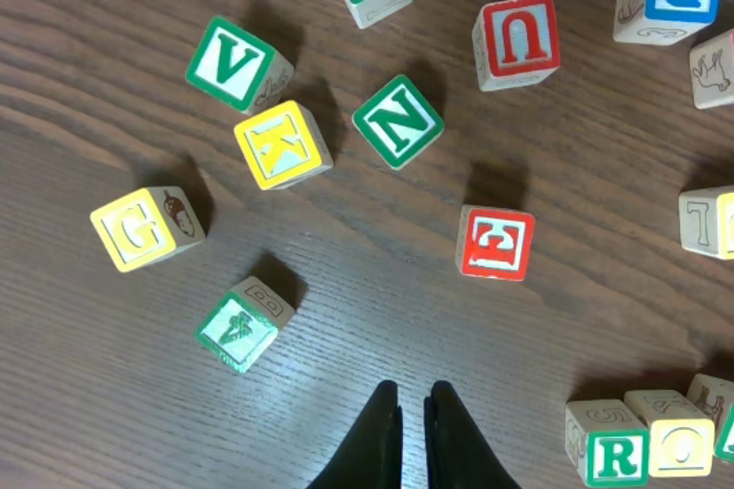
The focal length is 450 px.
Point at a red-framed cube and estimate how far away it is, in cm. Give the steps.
Location: (496, 233)
Endpoints: (458, 238), (529, 248)
Span in pixels = sqrt((529 - 458)**2 + (248 - 238)**2) = 72 px
Actual span ~ 3.1 cm
Depth = focal length * actual span / span in pixels = 450 * 3.1 / 72 = 19.4 cm
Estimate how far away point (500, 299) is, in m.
0.232
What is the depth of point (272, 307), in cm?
21.4
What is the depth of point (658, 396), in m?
0.232
